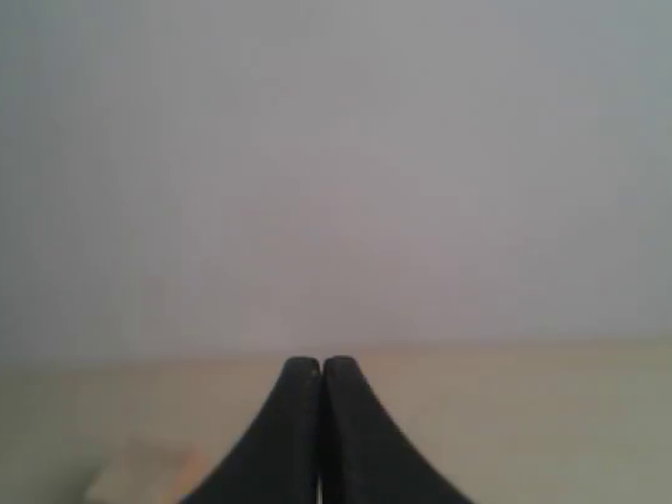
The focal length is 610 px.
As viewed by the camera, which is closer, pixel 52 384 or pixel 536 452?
pixel 536 452

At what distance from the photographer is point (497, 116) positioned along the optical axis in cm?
52.6

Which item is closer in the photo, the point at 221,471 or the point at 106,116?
the point at 221,471

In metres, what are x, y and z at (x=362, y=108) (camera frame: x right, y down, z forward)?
(0.023, -0.124, 0.526)

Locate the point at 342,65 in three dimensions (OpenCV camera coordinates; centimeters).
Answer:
(0.6, -15.6, 50.7)

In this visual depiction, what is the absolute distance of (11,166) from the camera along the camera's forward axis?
22.53 inches

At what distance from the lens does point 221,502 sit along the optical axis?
71mm

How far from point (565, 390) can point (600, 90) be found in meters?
0.27

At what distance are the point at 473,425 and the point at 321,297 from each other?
0.19 metres

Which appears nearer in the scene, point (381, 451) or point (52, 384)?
point (381, 451)

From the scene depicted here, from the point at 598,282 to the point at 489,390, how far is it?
152 millimetres

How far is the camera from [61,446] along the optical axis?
61.0 centimetres

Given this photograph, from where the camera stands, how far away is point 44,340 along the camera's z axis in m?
0.69

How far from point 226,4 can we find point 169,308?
0.33m

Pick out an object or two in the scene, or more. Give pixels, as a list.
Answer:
- blurred pale cube [145,477]

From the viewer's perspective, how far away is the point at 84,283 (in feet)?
2.12

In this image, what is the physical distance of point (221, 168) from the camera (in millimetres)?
563

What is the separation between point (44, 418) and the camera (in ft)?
2.13
